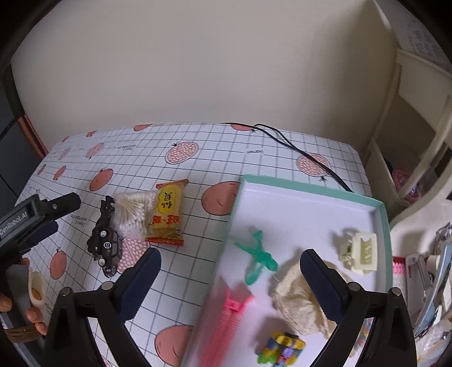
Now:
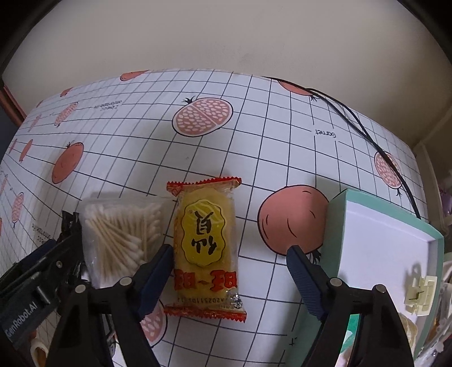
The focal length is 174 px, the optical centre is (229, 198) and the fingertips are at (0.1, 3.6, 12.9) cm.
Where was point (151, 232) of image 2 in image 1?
[149, 204]
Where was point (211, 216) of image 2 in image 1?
[171, 193]
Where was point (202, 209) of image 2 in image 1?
[168, 191]
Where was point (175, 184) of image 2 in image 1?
[159, 184]
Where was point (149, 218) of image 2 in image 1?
[148, 198]
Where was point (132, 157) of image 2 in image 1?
[143, 175]
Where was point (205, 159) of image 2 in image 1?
[180, 174]
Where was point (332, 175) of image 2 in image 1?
[252, 174]
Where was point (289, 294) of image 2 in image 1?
[216, 235]
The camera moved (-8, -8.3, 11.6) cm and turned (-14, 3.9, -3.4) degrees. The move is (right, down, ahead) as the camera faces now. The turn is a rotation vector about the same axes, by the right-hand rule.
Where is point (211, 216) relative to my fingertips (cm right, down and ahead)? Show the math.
In image 1: (171, 193)
Lens distortion: small
Corrected for the turn = (171, 193) rotated by (14, -3.9, 3.4) degrees = (156, 144)
Disparity in y = 144 − 216 = -72 px
Pixels from centre = 144 − 198 = -54 px
Depth = (focal length × move down − pixels from centre × move ahead) / disparity = (174 × (-8.3) − (-54) × 11.6) / (-72) = (-1444.2 − (-626.4)) / (-72) = -817.8 / (-72) = 11.4 cm
Right of the camera = (x − centre x) × depth / focal length = (211 − 229) × 11.4 / 174 = -1.2 cm
Down from the camera = (y − centre y) × depth / focal length = (216 − 198) × 11.4 / 174 = 1.2 cm
Offset = (right, down, depth) − fingertips = (-1.2, 1.2, 11.4) − (0.1, 3.6, 12.9) = (-1.3, -2.4, -1.5) cm
Between the fingers? no
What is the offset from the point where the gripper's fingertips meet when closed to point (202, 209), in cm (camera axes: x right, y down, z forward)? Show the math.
In image 1: (168, 191)
Lens distortion: small
Corrected for the turn = (168, 191) rotated by (14, -3.9, 3.4) degrees = (153, 142)
Disparity in y = 142 − 209 = -67 px
Pixels from centre = 142 − 198 = -56 px
Depth = (focal length × move down − pixels from centre × move ahead) / disparity = (174 × (-8.3) − (-56) × 11.6) / (-67) = (-1444.2 − (-649.6)) / (-67) = -794.6 / (-67) = 11.9 cm
Right of the camera = (x − centre x) × depth / focal length = (202 − 229) × 11.9 / 174 = -1.8 cm
Down from the camera = (y − centre y) × depth / focal length = (209 − 198) × 11.9 / 174 = 0.8 cm
Offset = (right, down, depth) − fingertips = (-1.8, 0.8, 11.9) − (0.1, 3.6, 12.9) = (-1.9, -2.8, -1.0) cm
Between the fingers? no
